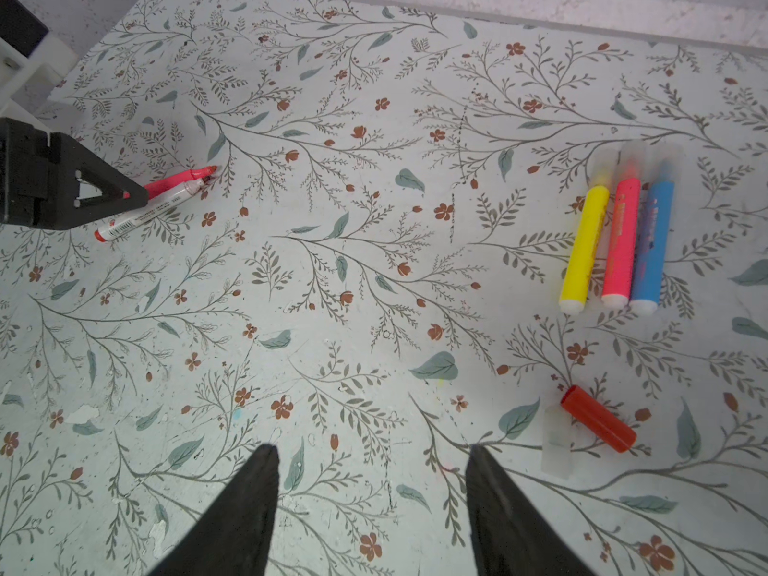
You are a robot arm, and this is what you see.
Input: After a top-bottom mirror of this image, would the blue pen seen at (658, 205) sit in the right or left half?
Output: right
Input: Does the pink plastic pen seen at (620, 260) come before or after the image centre in a right-to-left scan?
Output: before
Input: If the gripper must avoid moving toward the translucent plastic cap seen at (632, 157), should it shift left or right in the camera image?
Output: left
Input: If you crop this photo from the bottom edge upward, is the translucent plastic cap seen at (632, 157) the last of the two to be cut away, compared with the yellow plastic pen seen at (575, 289)?
Output: yes
Input: Suppose the pink plastic pen seen at (620, 260) gets bumped leftward in the photo. Does that move it toward the centre?
Output: yes
